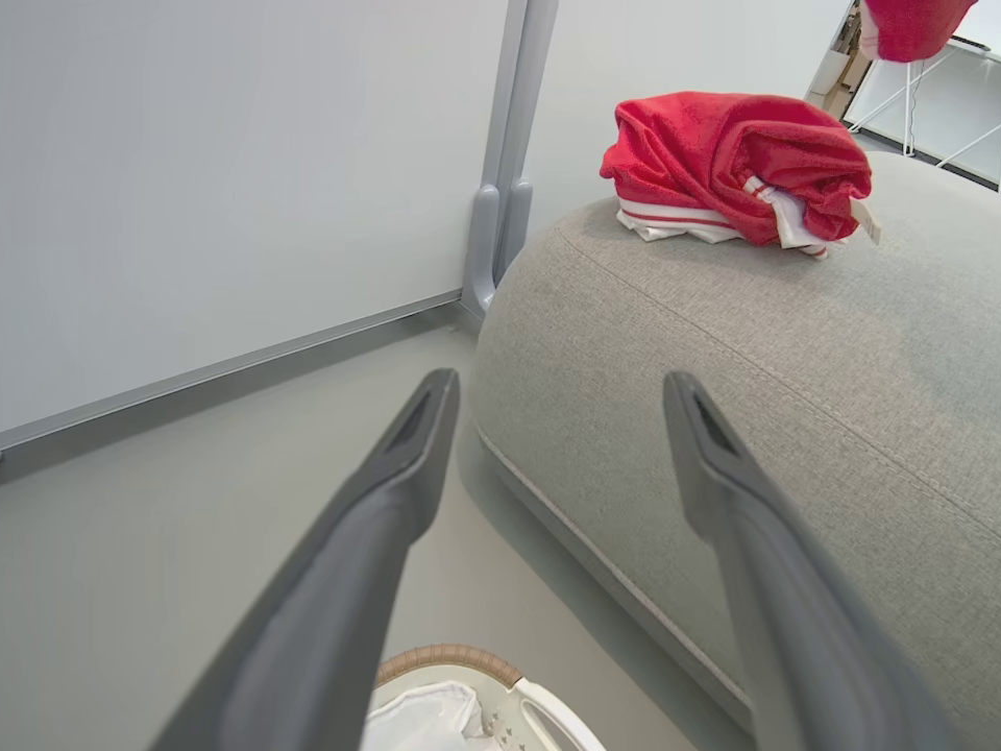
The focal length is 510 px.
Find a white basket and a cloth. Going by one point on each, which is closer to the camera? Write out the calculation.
White basket: at (519, 702), depth ~ 30.7 cm
Cloth: at (724, 160), depth ~ 35.2 cm
Compare the depths: 30.7 < 35.2
Closer: white basket
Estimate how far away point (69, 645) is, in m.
0.38
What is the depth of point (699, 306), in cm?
35.2
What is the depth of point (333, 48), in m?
0.45
